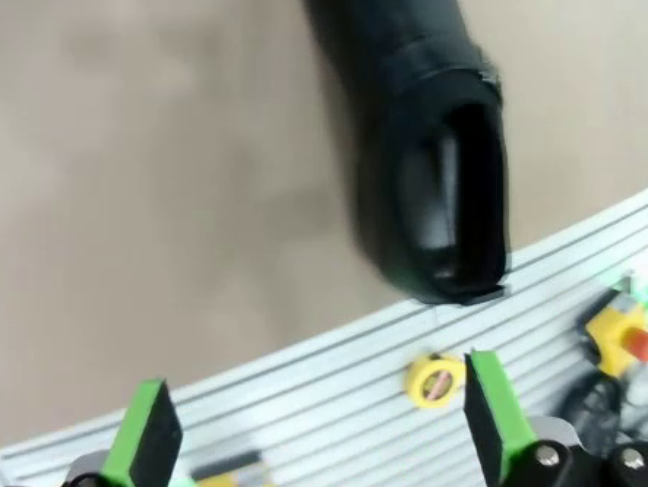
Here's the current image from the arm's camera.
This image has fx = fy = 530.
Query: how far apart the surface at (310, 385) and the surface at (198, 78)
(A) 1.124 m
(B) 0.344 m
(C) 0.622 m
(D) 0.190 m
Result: B
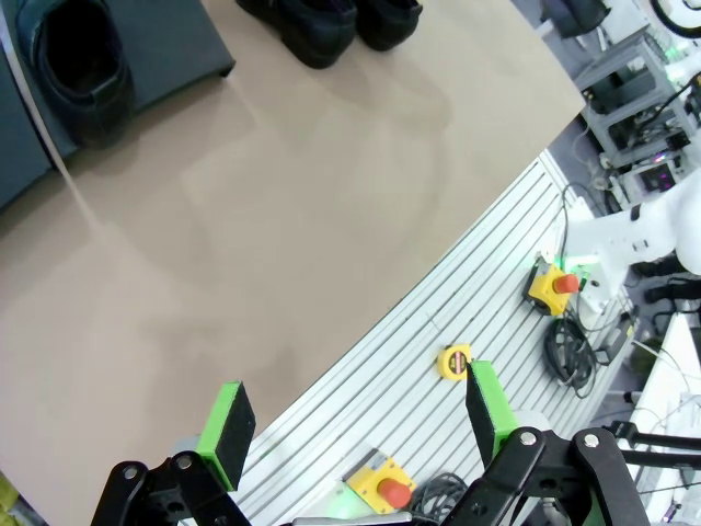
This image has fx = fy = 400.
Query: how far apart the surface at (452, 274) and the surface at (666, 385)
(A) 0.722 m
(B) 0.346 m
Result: A
